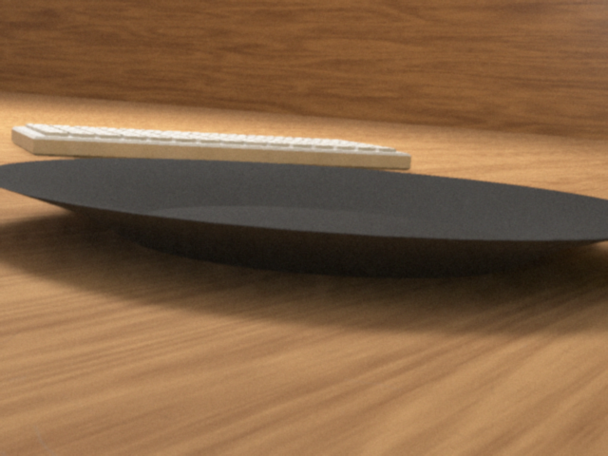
Query: Tell me the distance from the viewpoint to the keyboard at (202, 147).
A) 731 mm
B) 1539 mm
Result: A) 731 mm
Query: Tell me the distance from the viewpoint to the plate at (316, 210).
A) 433 mm
B) 282 mm
Result: A) 433 mm
Query: Tell me the distance from the viewpoint to the spot at (512, 24).
A) 2678 mm
B) 11591 mm
C) 5571 mm
D) 1287 mm
Result: A) 2678 mm
Query: Tell me the distance from the viewpoint to the spot at (97, 184).
A) 697 mm
B) 397 mm
C) 226 mm
Result: B) 397 mm
Query: Tell me the distance from the viewpoint to the spot at (157, 142).
A) 449 mm
B) 718 mm
C) 1836 mm
D) 1148 mm
Result: B) 718 mm
Query: Tell me the distance from the viewpoint to the spot at (39, 143).
A) 333 mm
B) 2883 mm
C) 684 mm
D) 1404 mm
Result: C) 684 mm
